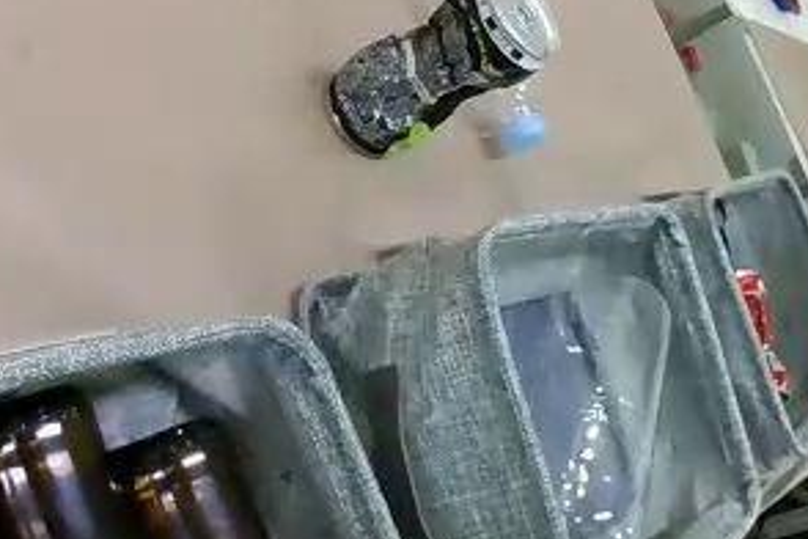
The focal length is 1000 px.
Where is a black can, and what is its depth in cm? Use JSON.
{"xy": [490, 34], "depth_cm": 48.5}
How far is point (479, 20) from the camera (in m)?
0.483
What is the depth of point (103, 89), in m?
0.435
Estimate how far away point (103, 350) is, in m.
0.298
